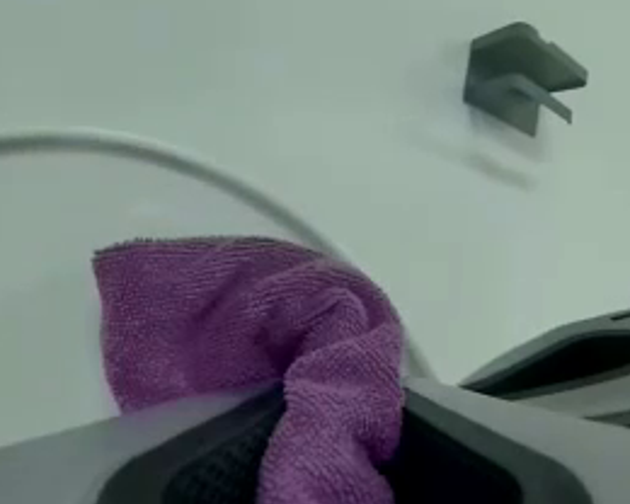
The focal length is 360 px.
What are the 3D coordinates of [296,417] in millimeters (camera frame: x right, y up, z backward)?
(-5, -42, -90)

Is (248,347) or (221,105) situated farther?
(221,105)

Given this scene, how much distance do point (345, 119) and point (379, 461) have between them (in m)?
0.376

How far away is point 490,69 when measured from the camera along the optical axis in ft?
1.479

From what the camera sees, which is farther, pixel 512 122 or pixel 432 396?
pixel 512 122

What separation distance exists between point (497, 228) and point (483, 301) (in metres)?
0.112

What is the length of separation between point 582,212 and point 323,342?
0.705 metres

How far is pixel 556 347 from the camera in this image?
16.2 cm

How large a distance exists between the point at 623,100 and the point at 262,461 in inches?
37.46

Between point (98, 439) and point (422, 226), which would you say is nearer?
point (98, 439)

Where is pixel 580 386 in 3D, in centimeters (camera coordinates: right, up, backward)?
(10.2, -5.5, -12.2)

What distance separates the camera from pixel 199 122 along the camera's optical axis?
354 millimetres

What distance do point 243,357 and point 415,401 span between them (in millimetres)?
56

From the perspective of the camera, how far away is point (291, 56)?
14.67 inches

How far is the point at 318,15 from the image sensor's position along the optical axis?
37.4 cm

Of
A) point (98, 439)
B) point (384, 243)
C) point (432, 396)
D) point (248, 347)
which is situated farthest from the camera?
point (384, 243)

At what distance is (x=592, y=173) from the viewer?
1.940ft

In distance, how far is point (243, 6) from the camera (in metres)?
0.345

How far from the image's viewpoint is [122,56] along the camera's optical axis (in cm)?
31.6

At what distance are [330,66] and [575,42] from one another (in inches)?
21.07

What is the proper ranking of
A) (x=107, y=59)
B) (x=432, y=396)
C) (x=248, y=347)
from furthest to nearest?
(x=107, y=59) > (x=248, y=347) > (x=432, y=396)

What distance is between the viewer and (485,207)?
1.638ft

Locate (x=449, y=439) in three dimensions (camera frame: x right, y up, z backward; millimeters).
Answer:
(30, -44, -78)
